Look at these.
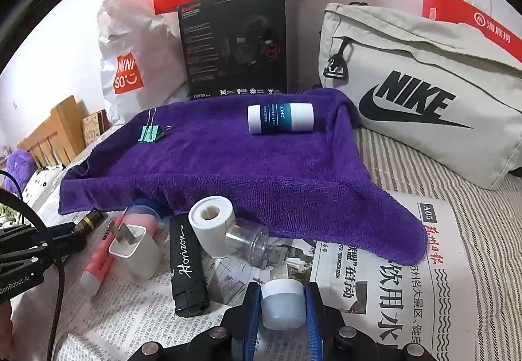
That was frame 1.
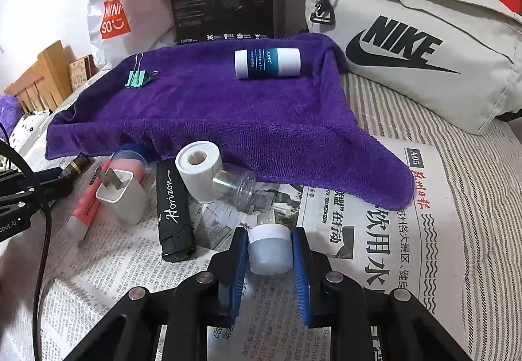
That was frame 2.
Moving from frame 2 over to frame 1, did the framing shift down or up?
Up

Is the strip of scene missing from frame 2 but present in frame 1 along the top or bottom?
Top

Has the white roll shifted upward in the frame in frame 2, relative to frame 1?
Yes

